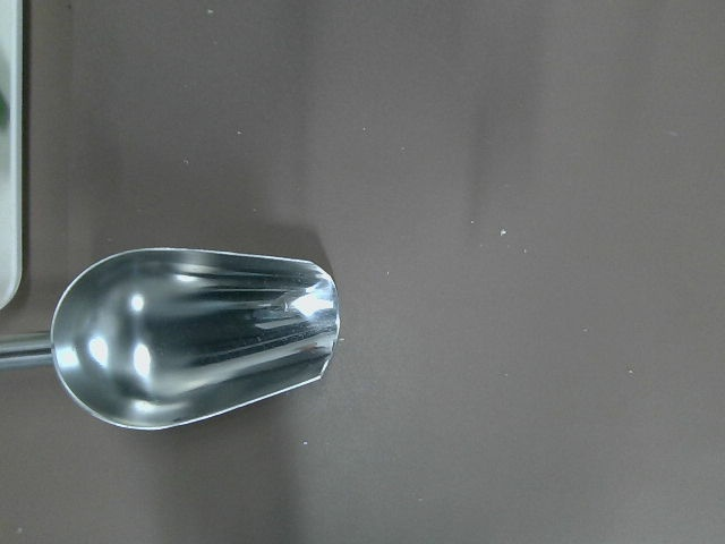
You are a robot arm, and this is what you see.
So how far away from us is the spot at pixel (449, 351) in this picture? Answer: 31.9 centimetres
what depth is the spot at pixel (470, 363) at Answer: 32.1 centimetres
Report the depth value at the metal scoop near (193, 339). Answer: 29.0 centimetres
What's the distance between the metal scoop near (193, 339) and the spot at pixel (105, 239)? Answer: 7.9 centimetres
Estimate the distance from the camera to the spot at pixel (670, 278). Answer: 31.3 centimetres
What is the depth value of the spot at pixel (97, 425)? Answer: 32.4 centimetres
What's the camera depth reading for the spot at pixel (105, 239)? Answer: 30.2 centimetres
Give me the depth of the spot at pixel (478, 119). Answer: 29.3 centimetres
